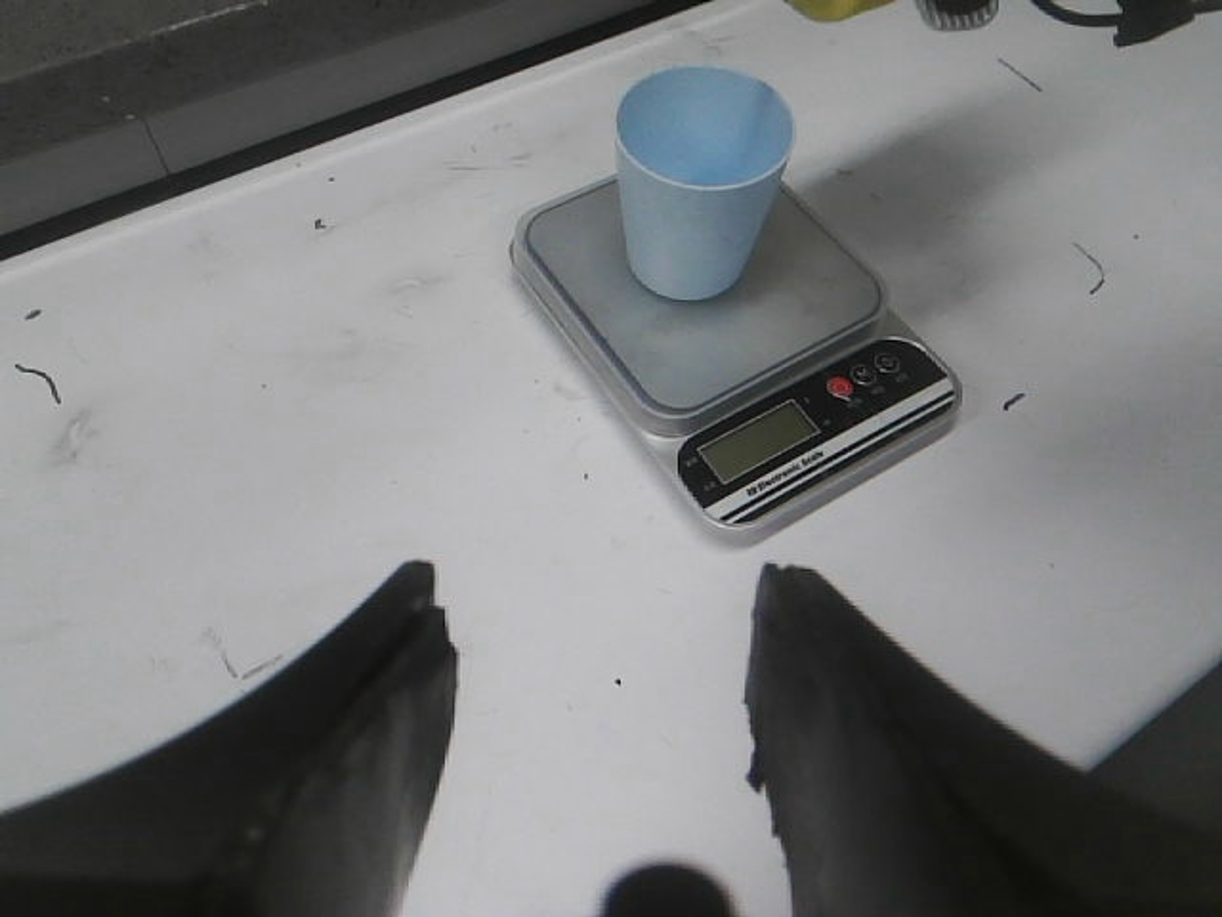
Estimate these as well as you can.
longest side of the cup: 4 inches.
